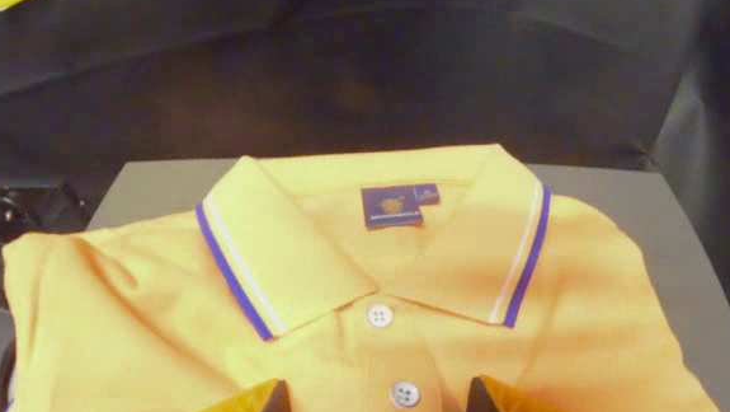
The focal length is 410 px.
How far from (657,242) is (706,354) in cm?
7.8

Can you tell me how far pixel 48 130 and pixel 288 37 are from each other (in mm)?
462

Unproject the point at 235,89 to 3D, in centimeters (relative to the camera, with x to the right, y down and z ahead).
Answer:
(-18.5, -19.1, 54.2)

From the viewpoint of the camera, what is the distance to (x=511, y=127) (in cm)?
59.2

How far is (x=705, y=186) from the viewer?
417mm

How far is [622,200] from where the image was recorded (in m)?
0.207

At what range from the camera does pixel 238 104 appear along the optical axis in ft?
1.849

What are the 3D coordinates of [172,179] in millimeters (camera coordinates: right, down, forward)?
(-122, -20, 239)

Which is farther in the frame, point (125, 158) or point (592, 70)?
point (125, 158)

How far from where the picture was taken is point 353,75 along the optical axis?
540mm

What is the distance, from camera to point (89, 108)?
0.521 m

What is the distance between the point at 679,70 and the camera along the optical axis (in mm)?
418

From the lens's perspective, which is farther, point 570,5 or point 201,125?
point 201,125

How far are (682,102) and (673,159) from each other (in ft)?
0.330

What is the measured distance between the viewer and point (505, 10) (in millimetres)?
443

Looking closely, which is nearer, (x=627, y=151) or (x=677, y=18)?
(x=677, y=18)

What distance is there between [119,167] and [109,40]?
278 mm
